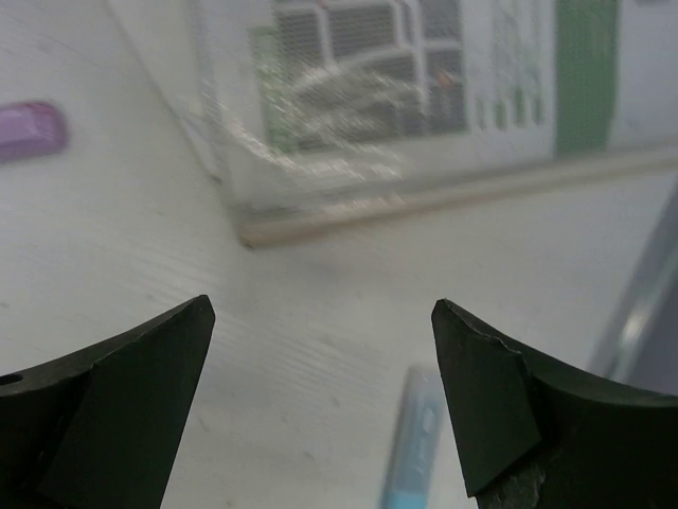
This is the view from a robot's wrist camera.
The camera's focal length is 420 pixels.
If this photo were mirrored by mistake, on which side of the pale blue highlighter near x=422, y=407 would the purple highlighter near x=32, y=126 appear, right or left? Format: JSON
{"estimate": "right"}
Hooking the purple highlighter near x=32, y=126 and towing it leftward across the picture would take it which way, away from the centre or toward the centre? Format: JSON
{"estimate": "away from the centre"}
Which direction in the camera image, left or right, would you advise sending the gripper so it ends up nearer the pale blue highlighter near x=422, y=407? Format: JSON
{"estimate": "right"}
